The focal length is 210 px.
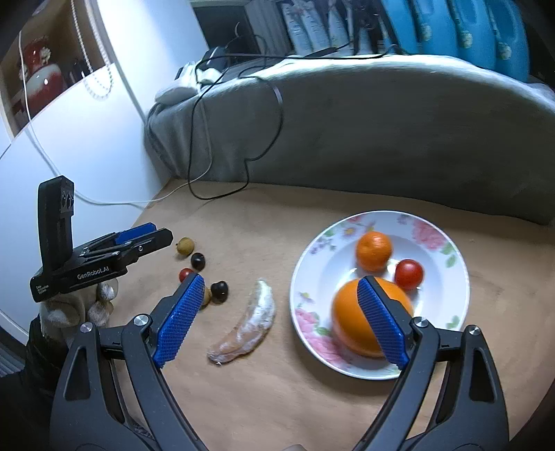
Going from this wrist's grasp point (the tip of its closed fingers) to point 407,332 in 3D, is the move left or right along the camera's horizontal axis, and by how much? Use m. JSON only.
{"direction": "right", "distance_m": 0.049}

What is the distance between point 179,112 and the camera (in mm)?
344

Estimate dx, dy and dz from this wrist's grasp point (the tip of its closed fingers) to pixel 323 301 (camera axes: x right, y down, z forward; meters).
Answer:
(0.044, 0.045, 0.071)

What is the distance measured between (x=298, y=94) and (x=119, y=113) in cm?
43.1

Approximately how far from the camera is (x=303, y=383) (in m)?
0.154

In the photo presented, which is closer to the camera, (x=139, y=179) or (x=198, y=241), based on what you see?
(x=198, y=241)

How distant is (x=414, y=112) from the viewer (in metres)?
0.179

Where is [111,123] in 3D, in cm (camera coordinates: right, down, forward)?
(-38.9, -22.3, 34.5)

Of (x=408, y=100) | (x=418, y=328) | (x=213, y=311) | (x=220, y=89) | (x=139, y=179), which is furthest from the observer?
(x=139, y=179)

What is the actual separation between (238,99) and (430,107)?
0.837ft

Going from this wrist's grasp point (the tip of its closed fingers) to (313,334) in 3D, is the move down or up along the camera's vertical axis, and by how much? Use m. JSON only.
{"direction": "down", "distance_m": 0.065}

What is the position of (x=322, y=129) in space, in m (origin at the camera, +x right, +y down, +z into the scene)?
(0.056, -0.116, 0.257)

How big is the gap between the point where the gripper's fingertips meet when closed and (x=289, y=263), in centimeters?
13.2

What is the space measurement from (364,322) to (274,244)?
0.175 m

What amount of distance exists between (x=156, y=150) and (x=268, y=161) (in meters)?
0.311

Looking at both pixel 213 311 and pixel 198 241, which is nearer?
pixel 213 311

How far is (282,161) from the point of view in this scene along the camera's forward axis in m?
0.331

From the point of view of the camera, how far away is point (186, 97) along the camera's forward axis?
0.345m

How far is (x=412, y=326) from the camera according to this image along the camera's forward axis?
6.7 cm

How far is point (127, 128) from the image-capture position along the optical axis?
385mm

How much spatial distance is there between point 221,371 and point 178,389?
2.57 inches

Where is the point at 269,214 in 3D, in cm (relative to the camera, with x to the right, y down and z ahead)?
(-1.6, -0.7, 33.1)

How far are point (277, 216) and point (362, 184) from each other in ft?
0.443

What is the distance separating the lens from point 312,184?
1.120 ft

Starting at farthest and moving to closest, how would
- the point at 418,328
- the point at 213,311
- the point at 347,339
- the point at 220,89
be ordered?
the point at 220,89, the point at 213,311, the point at 347,339, the point at 418,328

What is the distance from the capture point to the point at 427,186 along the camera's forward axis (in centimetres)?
23.6

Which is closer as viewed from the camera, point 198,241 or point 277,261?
point 277,261
